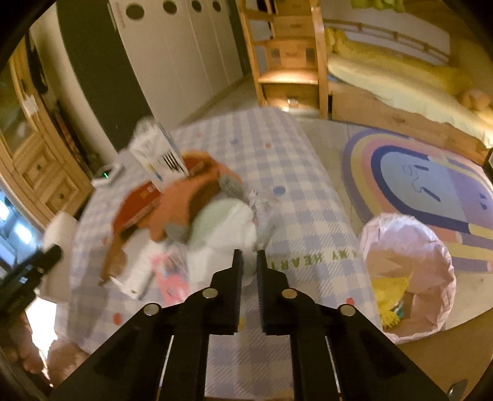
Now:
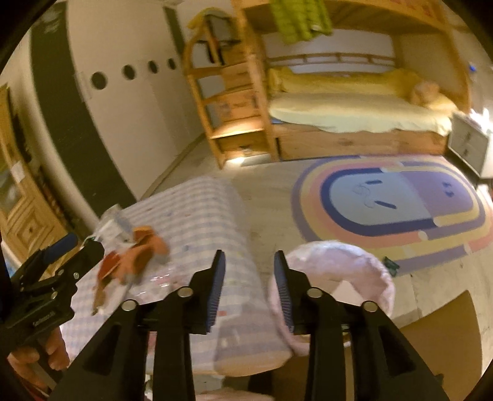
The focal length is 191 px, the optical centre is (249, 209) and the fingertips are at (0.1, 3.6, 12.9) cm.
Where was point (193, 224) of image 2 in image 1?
[277, 158]
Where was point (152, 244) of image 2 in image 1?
[217, 177]
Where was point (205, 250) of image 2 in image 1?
[308, 198]
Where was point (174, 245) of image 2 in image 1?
[252, 184]
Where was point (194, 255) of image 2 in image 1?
[293, 203]
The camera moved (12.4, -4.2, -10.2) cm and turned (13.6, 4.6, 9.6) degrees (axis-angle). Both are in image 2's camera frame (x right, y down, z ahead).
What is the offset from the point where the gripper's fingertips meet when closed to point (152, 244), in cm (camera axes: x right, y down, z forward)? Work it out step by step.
Same point in image 1: (217, 177)
Lens distortion: too large to triangulate
Depth by eye: about 31.0 cm
Right of the camera: about -17.6 cm
Down from the camera: about 6.3 cm
Offset = (right, down, depth) - fingertips = (-17.6, 6.3, 31.0) - (0.1, 3.6, 12.9) = (-17.7, 2.7, 18.1) cm
Would closing now pinch that exact spot? no
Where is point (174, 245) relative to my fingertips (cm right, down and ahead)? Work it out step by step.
Same point in image 1: (252, 184)
Lens distortion: too large to triangulate
Depth by eye: about 33.2 cm
Right of the camera: about -14.0 cm
Down from the camera: about 6.8 cm
Offset = (right, down, depth) - fingertips = (-14.0, 6.8, 33.2) - (0.1, 3.6, 12.9) = (-14.1, 3.2, 20.3) cm
Would closing now pinch that exact spot? no
